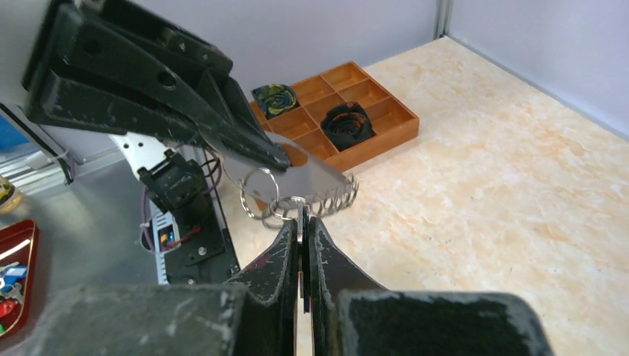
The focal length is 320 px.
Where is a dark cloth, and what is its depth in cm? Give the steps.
Pixel: (346, 124)
Edge pixels: (327, 135), (366, 115)
Size in the image = √((366 − 327)² + (135 − 115)²) = 44 px
Real size ≈ 8.5 cm
Distance = focal length × real size / size in the image = 320 × 8.5 / 44 = 61.8 cm
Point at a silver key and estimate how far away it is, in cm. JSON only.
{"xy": [16, 292], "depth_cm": 52.7}
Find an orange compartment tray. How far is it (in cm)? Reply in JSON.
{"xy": [343, 84], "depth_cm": 75.9}
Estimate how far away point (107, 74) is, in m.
0.150
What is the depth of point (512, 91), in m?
0.692
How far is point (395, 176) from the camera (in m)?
0.593
